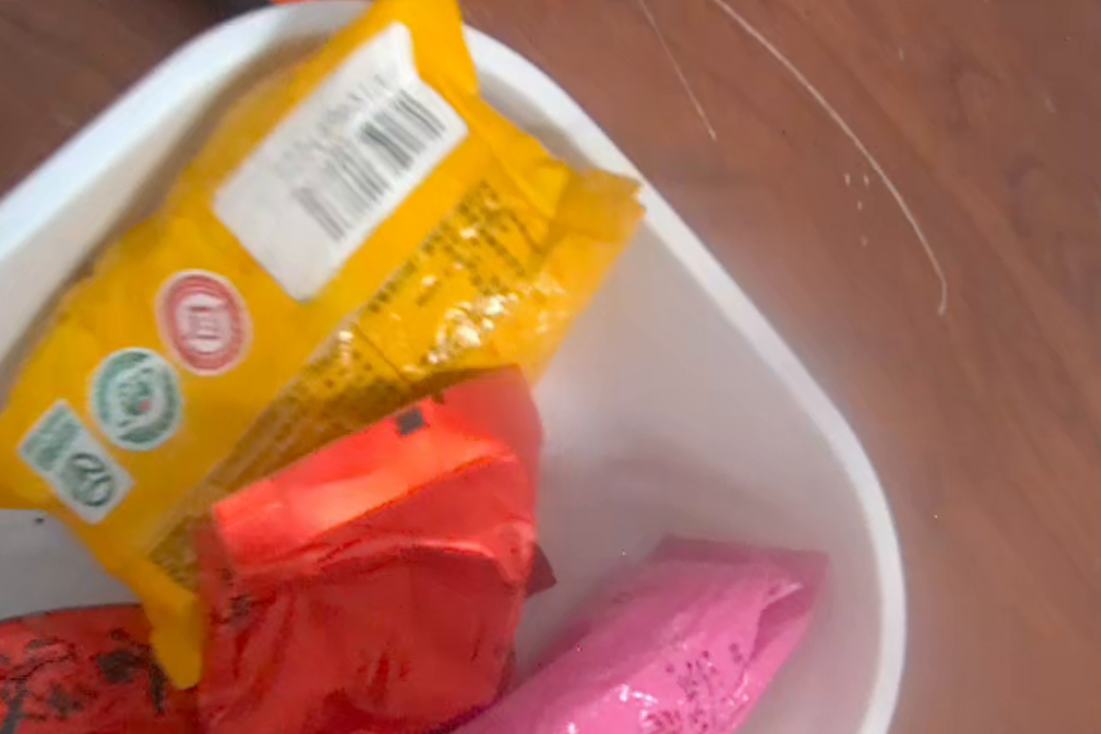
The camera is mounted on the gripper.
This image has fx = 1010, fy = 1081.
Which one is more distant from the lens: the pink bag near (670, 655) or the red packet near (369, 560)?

The pink bag.

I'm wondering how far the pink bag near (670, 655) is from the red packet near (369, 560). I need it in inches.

2.3 in.

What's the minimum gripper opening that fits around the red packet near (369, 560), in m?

0.061 m.

